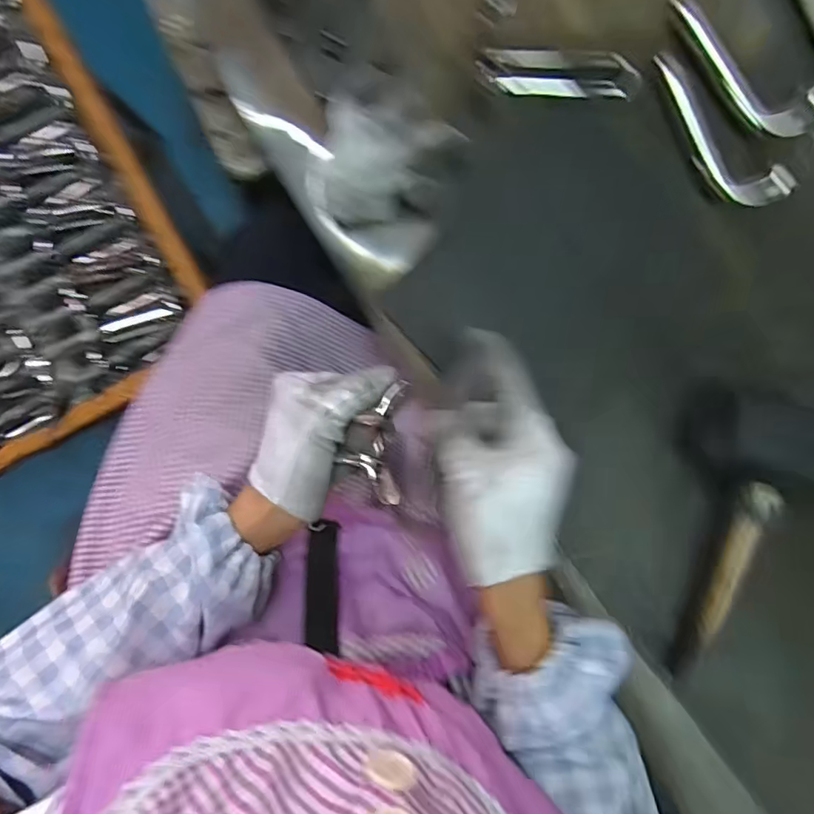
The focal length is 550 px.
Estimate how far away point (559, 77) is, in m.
0.378
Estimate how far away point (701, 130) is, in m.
0.374
